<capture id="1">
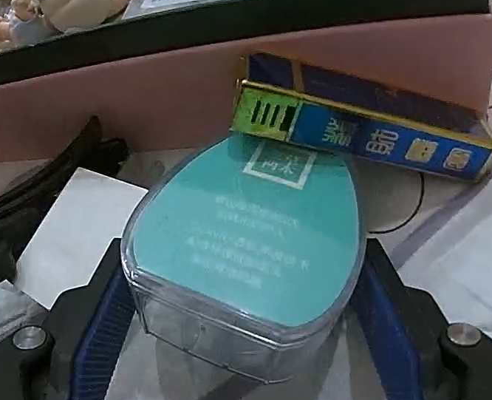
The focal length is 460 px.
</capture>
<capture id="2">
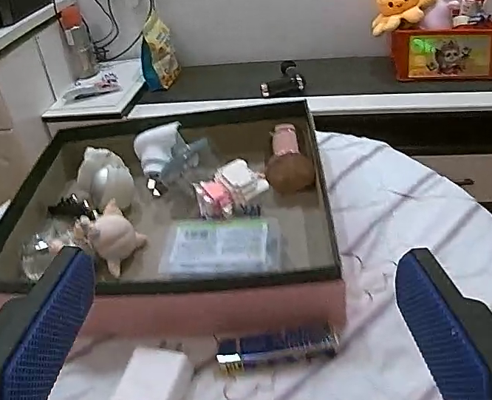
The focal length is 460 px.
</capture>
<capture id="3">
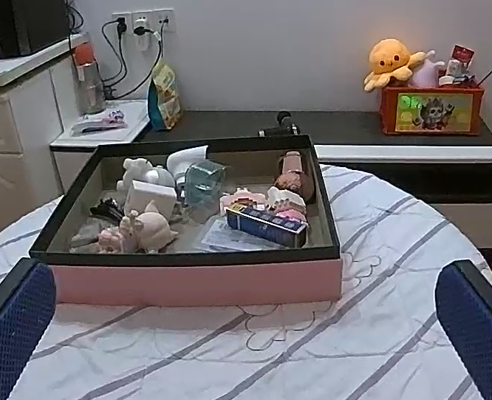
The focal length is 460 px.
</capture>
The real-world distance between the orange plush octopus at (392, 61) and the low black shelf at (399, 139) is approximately 9.6 inches.
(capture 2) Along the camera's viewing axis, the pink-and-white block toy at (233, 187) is 14.3 inches out.
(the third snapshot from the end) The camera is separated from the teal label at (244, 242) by 3.9 inches.
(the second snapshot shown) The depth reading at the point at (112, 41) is 60.4 inches.
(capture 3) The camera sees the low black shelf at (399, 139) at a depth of 53.6 inches.
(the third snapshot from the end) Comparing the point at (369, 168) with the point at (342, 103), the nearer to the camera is the point at (342, 103).
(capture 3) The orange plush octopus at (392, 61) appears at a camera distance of 51.7 inches.
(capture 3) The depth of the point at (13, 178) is 53.2 inches.
